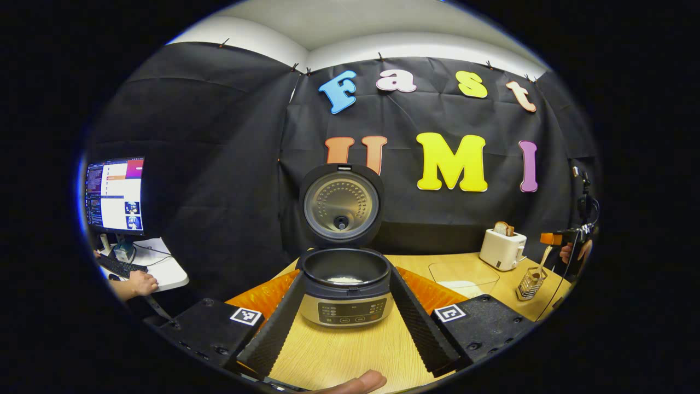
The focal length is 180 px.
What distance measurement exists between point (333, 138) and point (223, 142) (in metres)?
0.567

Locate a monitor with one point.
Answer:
(115, 194)

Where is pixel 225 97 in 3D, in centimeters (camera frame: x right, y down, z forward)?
(-62.9, -58.3, 55.6)

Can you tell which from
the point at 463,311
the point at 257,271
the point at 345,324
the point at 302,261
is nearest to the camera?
the point at 463,311

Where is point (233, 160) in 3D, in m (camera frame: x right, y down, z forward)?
(-0.559, -0.211, 0.686)

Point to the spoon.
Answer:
(542, 261)

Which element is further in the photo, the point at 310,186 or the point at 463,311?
the point at 310,186

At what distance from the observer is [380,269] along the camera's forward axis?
33.8 centimetres

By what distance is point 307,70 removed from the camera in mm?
939

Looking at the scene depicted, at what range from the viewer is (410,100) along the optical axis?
674 mm

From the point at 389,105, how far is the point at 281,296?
0.909 metres

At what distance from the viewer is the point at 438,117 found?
2.082 feet

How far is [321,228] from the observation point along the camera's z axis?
0.440 metres

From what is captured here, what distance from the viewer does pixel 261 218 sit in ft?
2.676

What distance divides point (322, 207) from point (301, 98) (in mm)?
947

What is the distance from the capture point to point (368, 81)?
0.773 metres

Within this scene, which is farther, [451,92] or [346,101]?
[346,101]

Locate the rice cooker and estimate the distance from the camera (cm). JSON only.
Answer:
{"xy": [346, 306], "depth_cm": 22.7}

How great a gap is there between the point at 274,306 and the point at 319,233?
0.358 metres

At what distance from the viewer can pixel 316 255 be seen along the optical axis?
1.234ft
